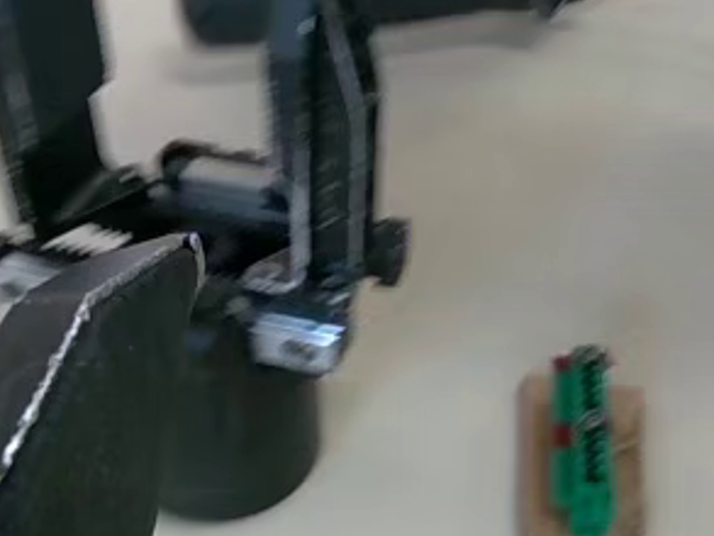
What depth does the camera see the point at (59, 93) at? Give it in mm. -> Estimated at 191 millimeters.
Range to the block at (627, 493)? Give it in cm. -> Close to 22.1 centimeters.
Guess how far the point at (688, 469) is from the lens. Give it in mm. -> Somewhere near 227 millimeters.
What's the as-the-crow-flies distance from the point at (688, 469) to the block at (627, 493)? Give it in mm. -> Roughly 18 millimeters in a straight line.
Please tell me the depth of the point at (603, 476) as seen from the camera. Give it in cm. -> Estimated at 21.3 centimeters.
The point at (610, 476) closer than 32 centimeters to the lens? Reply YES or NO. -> YES.
